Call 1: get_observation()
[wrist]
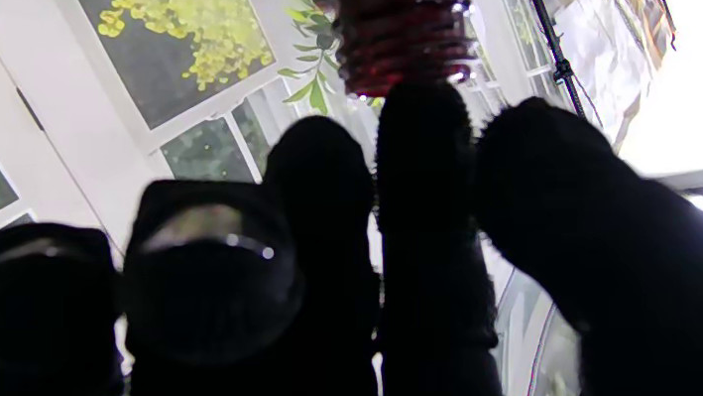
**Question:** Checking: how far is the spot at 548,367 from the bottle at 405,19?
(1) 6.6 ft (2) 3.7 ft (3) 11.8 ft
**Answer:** (2)

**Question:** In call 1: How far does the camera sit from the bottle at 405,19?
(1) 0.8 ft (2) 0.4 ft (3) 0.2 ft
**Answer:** (2)

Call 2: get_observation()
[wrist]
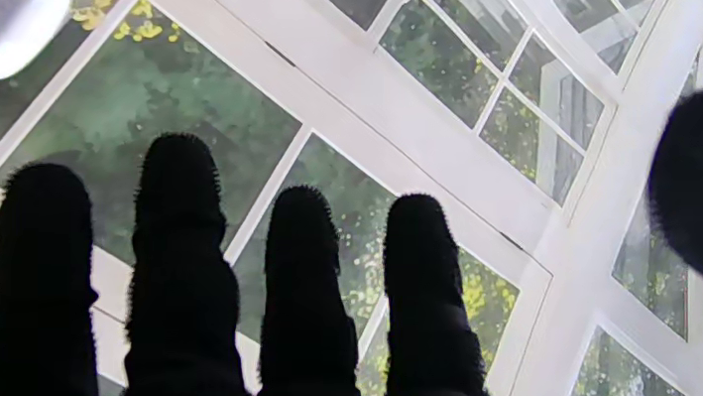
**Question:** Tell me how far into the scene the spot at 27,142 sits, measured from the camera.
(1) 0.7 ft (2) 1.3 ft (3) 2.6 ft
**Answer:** (2)

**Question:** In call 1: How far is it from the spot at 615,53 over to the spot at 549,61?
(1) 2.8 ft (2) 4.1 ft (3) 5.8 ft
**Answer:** (2)

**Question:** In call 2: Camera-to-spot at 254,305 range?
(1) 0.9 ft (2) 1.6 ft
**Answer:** (2)

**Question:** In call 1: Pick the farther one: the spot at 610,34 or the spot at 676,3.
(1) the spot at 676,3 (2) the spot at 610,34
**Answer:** (1)

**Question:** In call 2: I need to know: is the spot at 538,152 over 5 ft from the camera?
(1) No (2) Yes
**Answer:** (1)

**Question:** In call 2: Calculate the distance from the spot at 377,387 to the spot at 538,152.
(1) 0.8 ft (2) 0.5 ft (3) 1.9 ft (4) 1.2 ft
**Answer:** (4)

